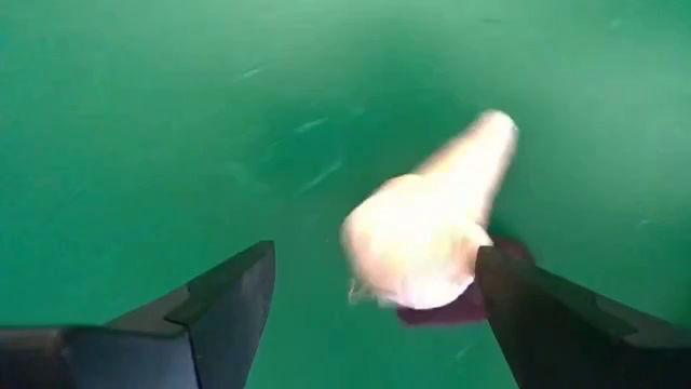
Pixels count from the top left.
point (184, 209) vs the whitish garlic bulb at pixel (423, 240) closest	whitish garlic bulb at pixel (423, 240)
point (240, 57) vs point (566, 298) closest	point (566, 298)
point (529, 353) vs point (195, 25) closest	point (529, 353)
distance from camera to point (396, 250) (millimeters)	108
